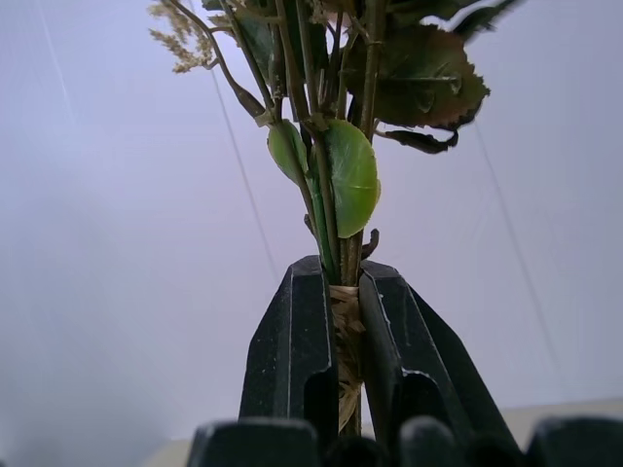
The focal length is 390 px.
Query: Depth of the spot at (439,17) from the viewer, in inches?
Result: 3.8 inches
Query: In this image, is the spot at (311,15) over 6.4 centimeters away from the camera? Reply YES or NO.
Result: YES
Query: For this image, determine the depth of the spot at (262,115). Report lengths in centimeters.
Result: 9.9 centimeters
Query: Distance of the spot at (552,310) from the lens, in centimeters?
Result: 50.1 centimeters
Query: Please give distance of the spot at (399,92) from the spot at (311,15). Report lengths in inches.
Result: 1.1 inches
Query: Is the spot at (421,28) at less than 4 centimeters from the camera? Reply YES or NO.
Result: NO
